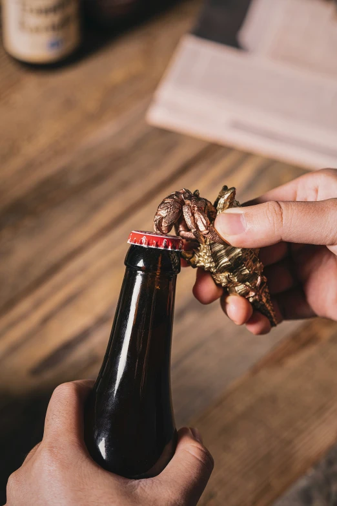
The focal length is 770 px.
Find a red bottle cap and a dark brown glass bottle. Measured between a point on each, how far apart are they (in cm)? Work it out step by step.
Red bottle cap: pixel (155, 240), depth ~ 42.9 cm
Dark brown glass bottle: pixel (139, 365), depth ~ 45.3 cm
Gap in the image plane ~ 7.4 cm
Depth gap = 45.3 - 42.9 = 2.4 cm
Total distance = sqrt(gap in the image plane**2 + depth gap**2) = sqrt(7.4**2 + 2.4**2) = 7.8 cm
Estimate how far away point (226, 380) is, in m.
0.574
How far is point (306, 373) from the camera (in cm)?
58.3
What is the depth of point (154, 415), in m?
0.463
